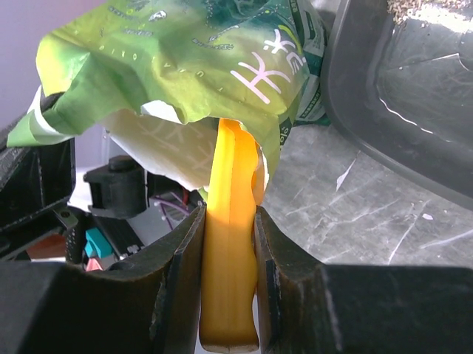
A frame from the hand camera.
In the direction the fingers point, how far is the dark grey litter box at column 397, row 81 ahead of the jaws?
about 15.1 cm
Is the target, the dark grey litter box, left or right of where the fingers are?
right
